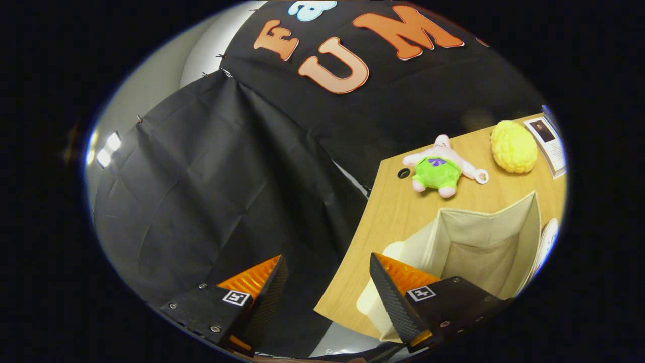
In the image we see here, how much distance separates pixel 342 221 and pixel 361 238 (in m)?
0.522

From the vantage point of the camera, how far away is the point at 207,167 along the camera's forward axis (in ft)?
1.942

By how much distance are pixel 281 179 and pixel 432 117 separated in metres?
0.803

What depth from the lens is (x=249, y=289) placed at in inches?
3.11

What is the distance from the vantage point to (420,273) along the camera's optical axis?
0.092 metres

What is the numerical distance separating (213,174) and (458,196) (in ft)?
2.948

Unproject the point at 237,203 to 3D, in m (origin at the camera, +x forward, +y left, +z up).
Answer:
(0.634, 0.384, -0.076)

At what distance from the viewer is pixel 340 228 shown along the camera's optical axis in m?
1.042

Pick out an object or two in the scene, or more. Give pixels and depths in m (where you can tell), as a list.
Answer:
- yellow fluffy ball (514,147)
- wooden table (398,212): 0.489 m
- printed card (546,141)
- beige fabric storage box (478,242)

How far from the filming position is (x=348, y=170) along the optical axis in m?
1.118

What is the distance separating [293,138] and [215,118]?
1.540 ft

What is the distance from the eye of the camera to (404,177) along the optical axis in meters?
0.578

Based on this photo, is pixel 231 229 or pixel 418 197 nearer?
pixel 418 197

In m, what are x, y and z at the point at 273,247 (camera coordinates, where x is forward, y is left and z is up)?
(0.678, 0.241, -0.305)

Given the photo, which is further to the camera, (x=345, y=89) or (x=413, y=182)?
(x=345, y=89)

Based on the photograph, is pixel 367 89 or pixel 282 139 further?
pixel 282 139

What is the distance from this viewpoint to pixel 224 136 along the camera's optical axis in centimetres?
66.4

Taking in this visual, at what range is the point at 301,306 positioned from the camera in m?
0.663
